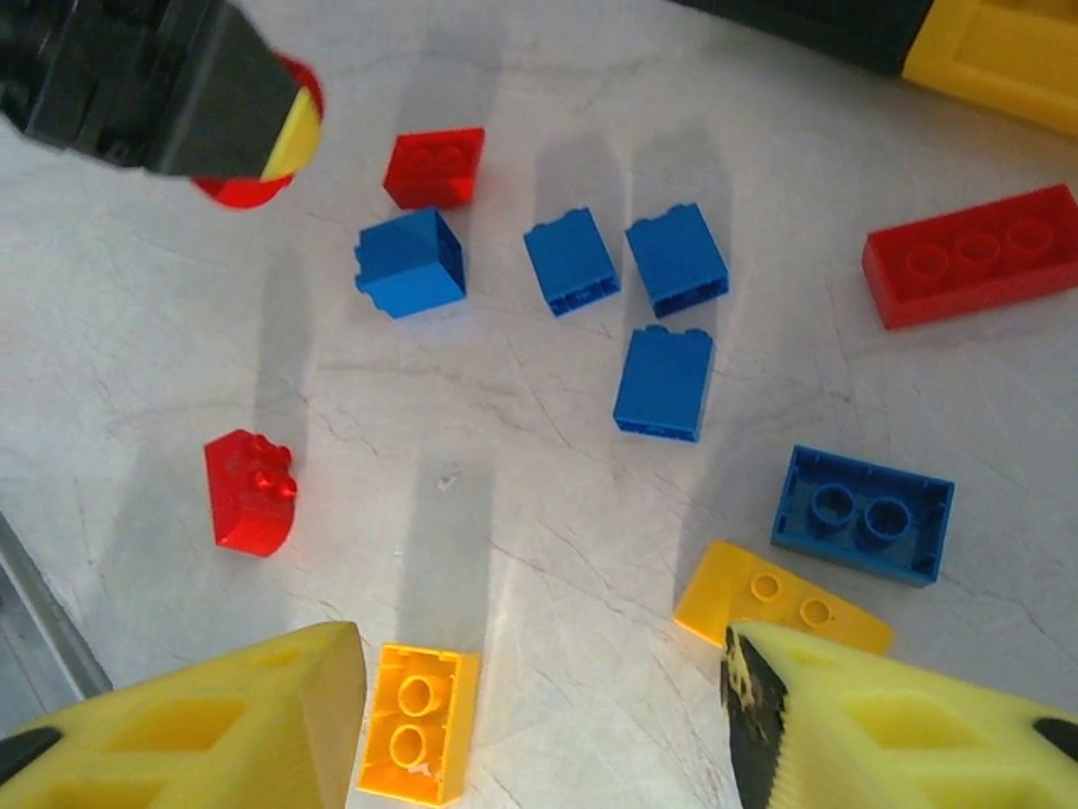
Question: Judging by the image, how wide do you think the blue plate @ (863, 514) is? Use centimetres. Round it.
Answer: Close to 3 cm.

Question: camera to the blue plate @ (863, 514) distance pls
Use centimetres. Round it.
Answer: I'd say 21 cm.

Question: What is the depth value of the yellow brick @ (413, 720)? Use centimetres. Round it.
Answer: 23 cm or so.

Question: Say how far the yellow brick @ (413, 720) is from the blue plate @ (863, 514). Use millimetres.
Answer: Roughly 165 mm in a straight line.

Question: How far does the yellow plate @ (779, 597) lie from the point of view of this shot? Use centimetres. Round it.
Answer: 21 cm or so.

